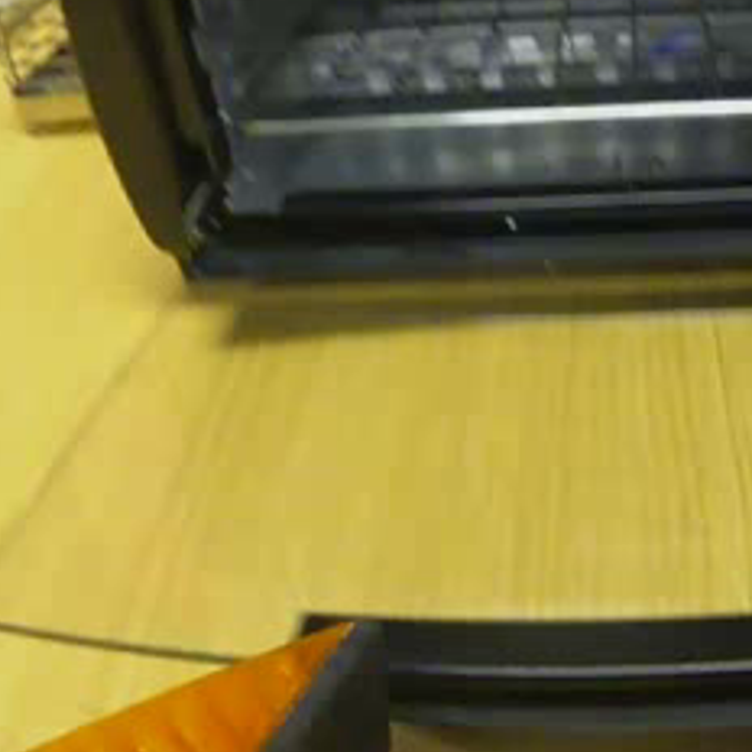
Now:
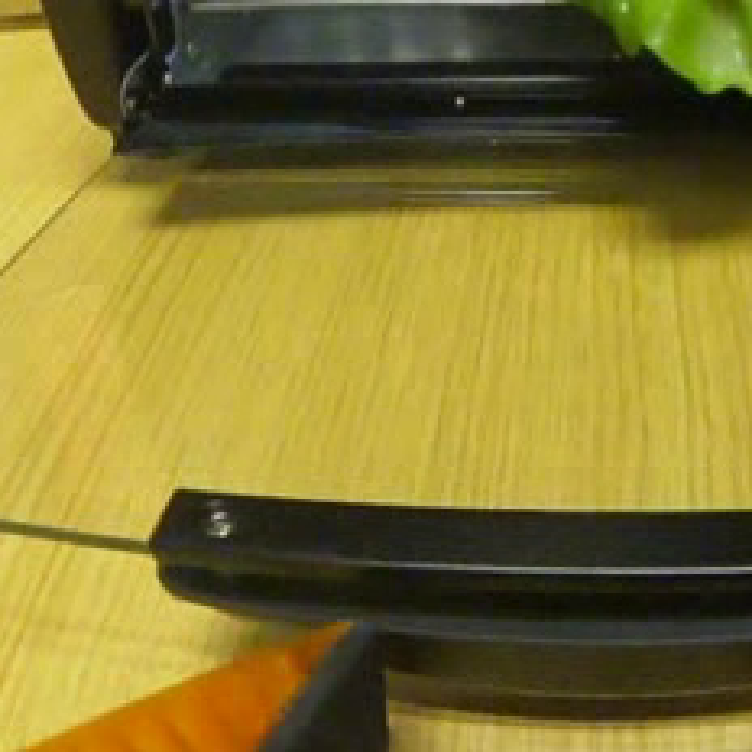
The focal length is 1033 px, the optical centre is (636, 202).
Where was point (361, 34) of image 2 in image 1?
[406, 151]
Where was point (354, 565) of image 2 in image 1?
[472, 683]
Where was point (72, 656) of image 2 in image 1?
out of view
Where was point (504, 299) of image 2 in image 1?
[566, 409]
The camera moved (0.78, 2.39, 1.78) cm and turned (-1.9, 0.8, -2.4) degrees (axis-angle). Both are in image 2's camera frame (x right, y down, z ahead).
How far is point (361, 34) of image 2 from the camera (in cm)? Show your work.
Same point in image 1: (406, 151)
Lens distortion: too large to triangulate
Depth ≈ 26.7 cm
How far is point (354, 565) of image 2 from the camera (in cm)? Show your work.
Same point in image 1: (472, 683)
Lens distortion: too large to triangulate
Depth ≈ 13.6 cm
